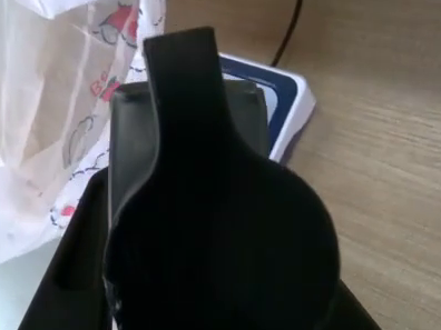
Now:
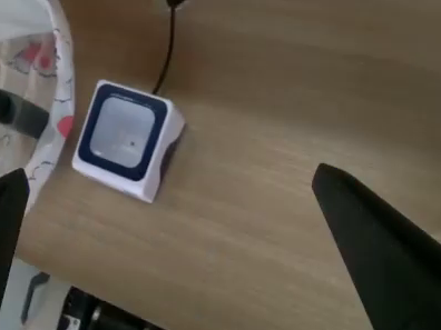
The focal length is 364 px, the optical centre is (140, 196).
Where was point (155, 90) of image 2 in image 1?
[275, 60]
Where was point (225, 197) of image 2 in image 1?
[368, 208]
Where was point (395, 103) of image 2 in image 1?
out of view
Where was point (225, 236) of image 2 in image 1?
[364, 261]
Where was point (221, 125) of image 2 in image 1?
[369, 108]
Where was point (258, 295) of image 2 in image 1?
out of view
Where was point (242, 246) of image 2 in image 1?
[389, 278]
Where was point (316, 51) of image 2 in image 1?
out of view
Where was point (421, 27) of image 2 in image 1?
out of view
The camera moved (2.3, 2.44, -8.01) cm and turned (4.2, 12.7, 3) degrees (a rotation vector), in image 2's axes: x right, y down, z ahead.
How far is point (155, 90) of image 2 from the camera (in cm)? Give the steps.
Match in image 1: (275, 60)
Lens distortion: small
With the camera's turn undone = (275, 60) rotated by (-4.2, -12.7, -3) degrees = (181, 92)
Shift in x = 181 − 155 = 26 px
Pixels from centre = 181 − 140 = 41 px
Depth = (focal length × move right − pixels from centre × move ahead) ÷ shift = (364 × 2.3 − 41 × (-8.01)) ÷ 26 = (837.2 − (-328.41)) ÷ 26 = 1165.61 ÷ 26 = 44.8 cm
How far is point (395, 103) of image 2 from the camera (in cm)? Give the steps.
Match in image 1: out of view, so can't triangulate
Estimated depth ≈ 37.3 cm
